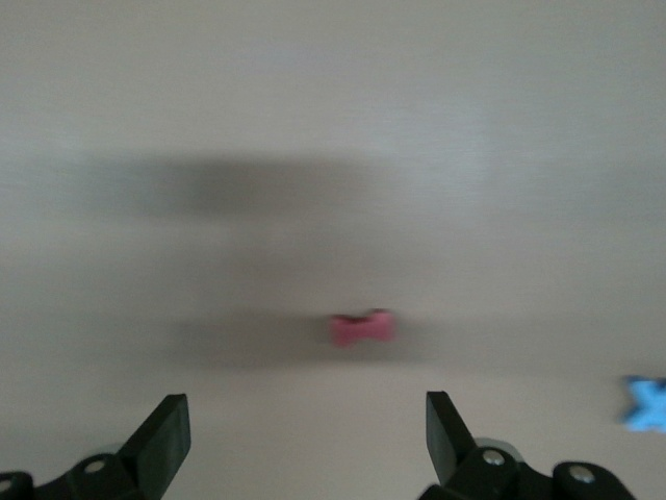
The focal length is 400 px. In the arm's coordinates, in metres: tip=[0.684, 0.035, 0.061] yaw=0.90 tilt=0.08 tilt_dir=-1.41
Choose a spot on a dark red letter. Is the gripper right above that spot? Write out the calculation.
Dark red letter: pixel (362, 327)
Where the gripper would land: (321, 336)
Error right in the picture: about 0.023 m
Error up in the picture: about 0.006 m
Picture right, in the arm's axes = (cos(yaw), sin(yaw)) = (cos(0.90), sin(0.90)) = (0.622, 0.783)
Picture up, in the arm's axes = (-sin(yaw), cos(yaw)) = (-0.783, 0.622)
Move = error right * picture right + error up * picture up = 0.023 * (0.622, 0.783) + 0.006 * (-0.783, 0.622) = (0.010, 0.022) m
Goal = tip + move = (0.684, 0.035) + (0.010, 0.022) = (0.694, 0.057) m
Length of the move = sqrt(0.010^2 + 0.022^2) = 0.024 m
Lined up (within 0.02 m)? 0.024 >= 0.02, so no
